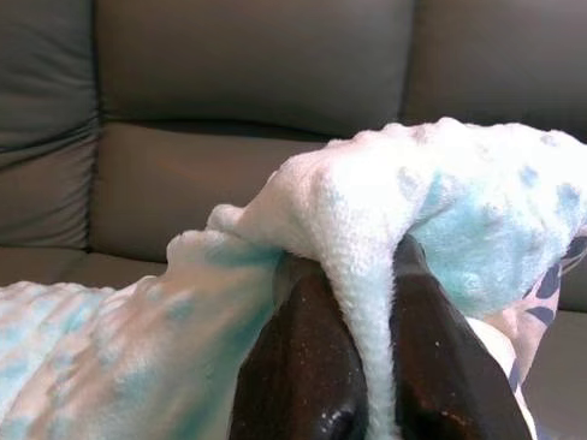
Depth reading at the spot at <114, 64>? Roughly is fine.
The camera sees the spot at <114, 64> at a depth of 90 cm.
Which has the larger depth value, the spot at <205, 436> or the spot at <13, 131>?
Measured from the camera, the farther of the spot at <205, 436> and the spot at <13, 131> is the spot at <13, 131>.
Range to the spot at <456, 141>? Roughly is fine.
Measured from the camera, the spot at <456, 141> is 12 cm away.
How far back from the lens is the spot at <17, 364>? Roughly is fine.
The depth at the spot at <17, 364> is 15 cm.
